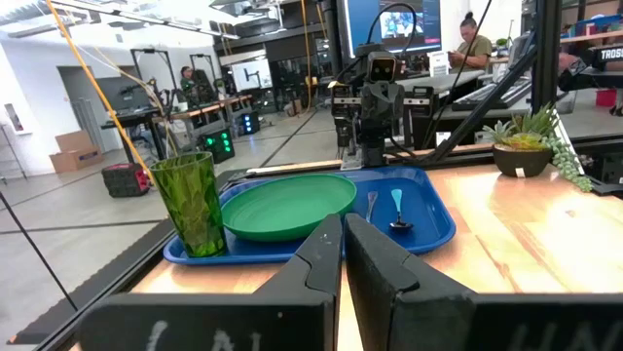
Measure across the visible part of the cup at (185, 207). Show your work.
True size ≈ 7.2 cm
Edge pixels: (167, 210), (218, 202)
Size in pixels = √((218 - 167)² + (210 - 202)²) = 52 px
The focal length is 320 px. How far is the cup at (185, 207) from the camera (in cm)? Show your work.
Distance = focal length × true size / size in pixels = 320 × 7.2 / 52 = 44.3 cm
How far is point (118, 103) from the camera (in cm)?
425.5
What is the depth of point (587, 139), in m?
0.691
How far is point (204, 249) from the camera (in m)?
0.481
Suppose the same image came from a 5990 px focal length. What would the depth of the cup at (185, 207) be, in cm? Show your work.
Distance = focal length × true size / size in pixels = 5990 × 7.2 / 52 = 829.4 cm
